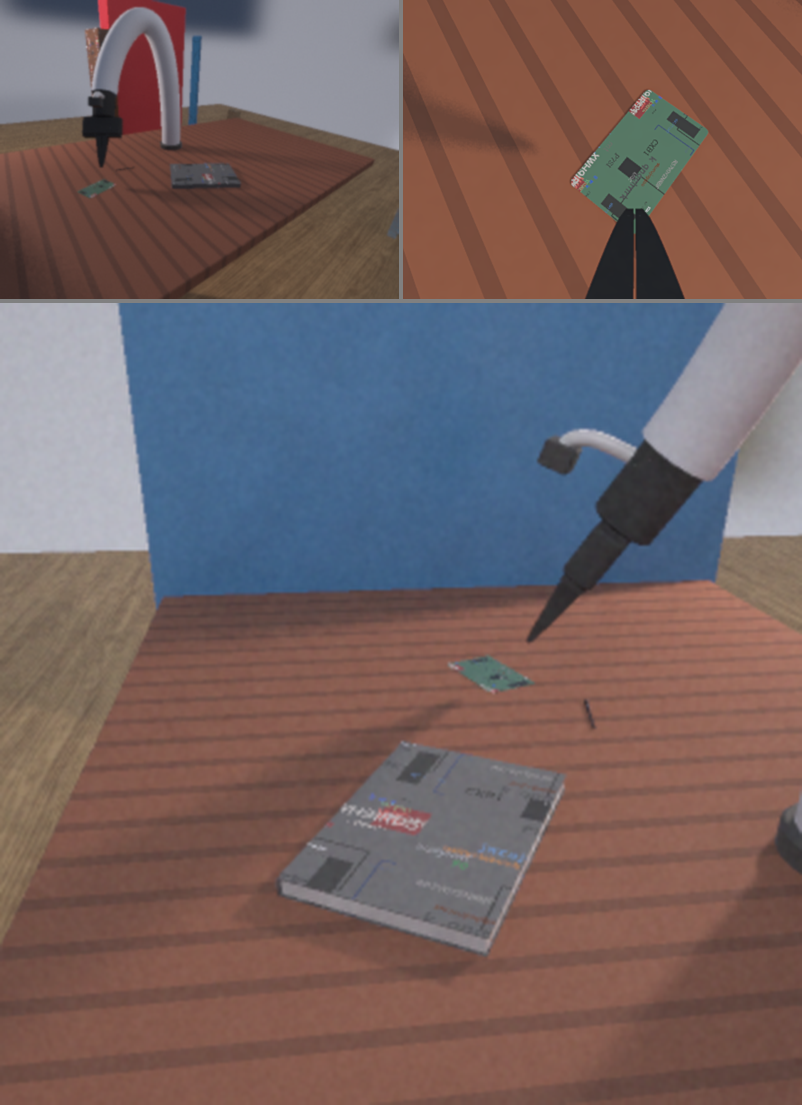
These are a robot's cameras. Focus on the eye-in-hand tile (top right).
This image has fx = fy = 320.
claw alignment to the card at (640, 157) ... 4 mm right and 9 mm up.
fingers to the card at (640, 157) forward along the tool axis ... 56 mm.
